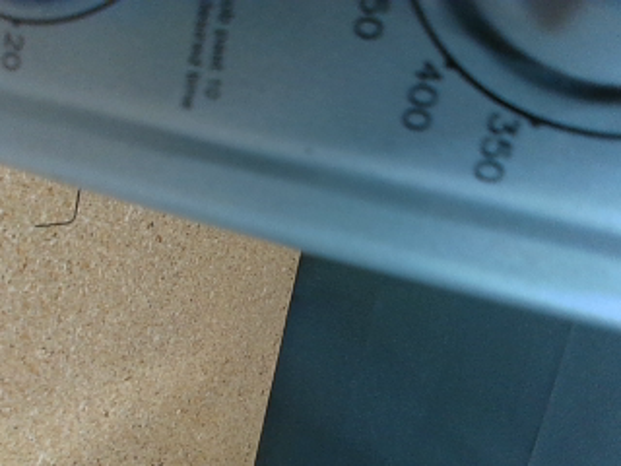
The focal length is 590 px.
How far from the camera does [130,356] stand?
11.60 inches

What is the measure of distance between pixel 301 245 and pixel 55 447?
250mm

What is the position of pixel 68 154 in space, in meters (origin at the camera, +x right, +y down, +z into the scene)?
(-0.028, -0.009, 0.068)

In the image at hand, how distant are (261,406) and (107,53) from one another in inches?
16.77

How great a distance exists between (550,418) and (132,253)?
276 mm

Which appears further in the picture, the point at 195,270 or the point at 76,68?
the point at 195,270

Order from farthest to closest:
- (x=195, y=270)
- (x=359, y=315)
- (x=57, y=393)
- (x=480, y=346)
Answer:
(x=359, y=315) → (x=480, y=346) → (x=195, y=270) → (x=57, y=393)

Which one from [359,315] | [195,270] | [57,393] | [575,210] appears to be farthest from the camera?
[359,315]

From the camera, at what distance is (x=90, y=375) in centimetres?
27.2

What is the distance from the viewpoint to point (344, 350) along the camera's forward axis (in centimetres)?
44.2

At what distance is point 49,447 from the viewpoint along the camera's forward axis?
0.260 meters

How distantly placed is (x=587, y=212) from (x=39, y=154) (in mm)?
59

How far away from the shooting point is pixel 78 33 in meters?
0.065

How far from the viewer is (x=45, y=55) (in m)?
0.067

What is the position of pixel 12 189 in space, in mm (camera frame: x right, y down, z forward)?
(-107, -14, 209)

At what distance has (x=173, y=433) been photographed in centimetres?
35.2

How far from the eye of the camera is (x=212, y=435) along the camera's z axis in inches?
15.67

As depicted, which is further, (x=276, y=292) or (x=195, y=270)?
(x=276, y=292)

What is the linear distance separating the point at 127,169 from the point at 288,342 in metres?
0.409

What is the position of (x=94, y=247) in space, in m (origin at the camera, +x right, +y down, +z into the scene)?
(-0.095, 0.007, 0.252)

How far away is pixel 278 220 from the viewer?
0.203 feet

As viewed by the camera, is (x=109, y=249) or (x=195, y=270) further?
(x=195, y=270)
